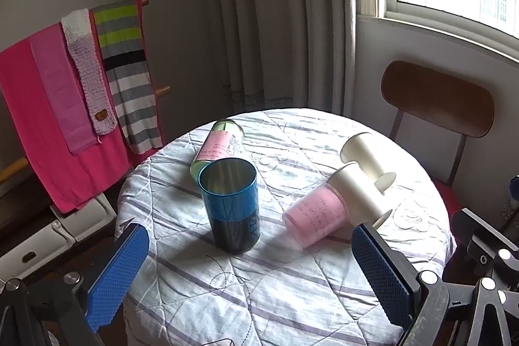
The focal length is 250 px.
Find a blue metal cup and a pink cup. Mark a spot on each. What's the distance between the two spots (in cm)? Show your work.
Blue metal cup: pixel (228, 180), depth ≈ 29.8 cm
Pink cup: pixel (319, 213), depth ≈ 27.8 cm
Difference across the image ≈ 11.5 cm
Depth difference = 29.8 - 27.8 = 2.0 cm
Distance = √(difference across the image² + depth difference²) = √(11.5² + 2.0²) = 11.7 cm
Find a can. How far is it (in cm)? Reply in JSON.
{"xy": [224, 141], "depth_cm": 40.9}
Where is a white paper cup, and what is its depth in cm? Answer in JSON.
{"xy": [361, 149], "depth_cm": 35.5}
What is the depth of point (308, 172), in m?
0.414
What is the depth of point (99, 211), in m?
1.066
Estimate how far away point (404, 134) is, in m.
0.834
